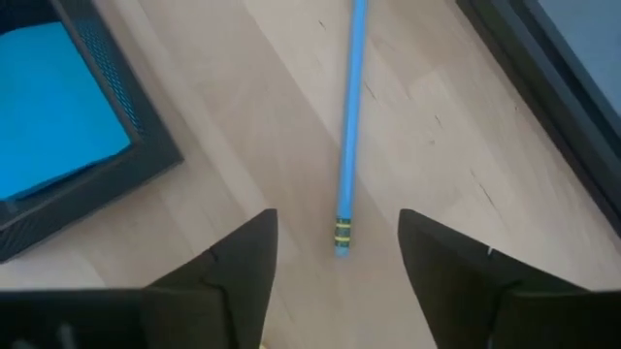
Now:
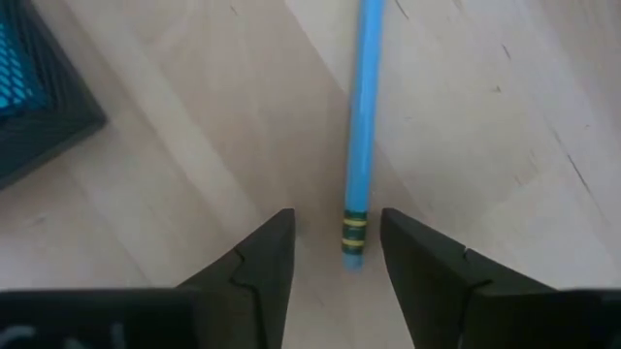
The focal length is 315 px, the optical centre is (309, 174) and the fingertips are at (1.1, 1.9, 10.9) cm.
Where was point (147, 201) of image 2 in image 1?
[207, 211]
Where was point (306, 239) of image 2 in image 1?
[310, 237]
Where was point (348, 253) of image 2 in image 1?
[338, 246]
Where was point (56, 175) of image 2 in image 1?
[149, 194]
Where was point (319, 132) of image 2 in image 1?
[320, 169]
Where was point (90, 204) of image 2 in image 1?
[169, 213]
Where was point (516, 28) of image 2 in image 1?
[442, 107]
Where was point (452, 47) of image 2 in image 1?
[404, 117]
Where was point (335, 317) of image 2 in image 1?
[327, 292]
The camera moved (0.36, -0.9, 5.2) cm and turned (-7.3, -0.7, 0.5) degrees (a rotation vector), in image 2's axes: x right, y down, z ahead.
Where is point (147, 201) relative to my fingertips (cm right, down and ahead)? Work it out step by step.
Same point in image 1: (207, 211)
Lens distortion: small
Without the rotation = (207, 211) rotated by (7.3, 0.7, -0.5) degrees = (212, 171)
Disparity in x = 212 - 147 = 65 px
Pixels from centre = 212 - 309 = -97 px
Depth = (focal length * move right - pixels from centre * move ahead) / disparity = (315 * 0.36 - (-97) * 5.2) / 65 = (113.4 - (-504.4)) / 65 = 617.8 / 65 = 9.5 cm
Right of the camera = (x - centre x) * depth / focal length = (147 - 309) * 9.5 / 315 = -4.9 cm
Down from the camera = (y - centre y) * depth / focal length = (201 - 174) * 9.5 / 315 = 0.8 cm
Offset = (right, down, depth) - fingertips = (-4.9, 0.8, 9.5) - (1.1, 1.9, 10.9) = (-6.0, -1.1, -1.4) cm
Between the fingers? no
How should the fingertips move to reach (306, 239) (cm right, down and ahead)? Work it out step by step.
Same point in image 1: (310, 237)
Lens distortion: small
Without the rotation = (310, 237) rotated by (7.3, 0.7, -0.5) degrees = (314, 196)
Disparity in y = 196 - 239 = -43 px
Pixels from centre = 196 - 174 = 22 px
Depth = (focal length * move down - pixels from centre * move ahead) / disparity = (315 * (-0.9) - 22 * 5.2) / (-43) = (-283.5 - 114.4) / (-43) = -397.9 / (-43) = 9.3 cm
Right of the camera = (x - centre x) * depth / focal length = (306 - 309) * 9.3 / 315 = -0.1 cm
Down from the camera = (y - centre y) * depth / focal length = (239 - 174) * 9.3 / 315 = 1.9 cm
Offset = (right, down, depth) - fingertips = (-0.1, 1.9, 9.3) - (1.1, 1.9, 10.9) = (-1.2, 0.0, -1.6) cm
Between the fingers? yes
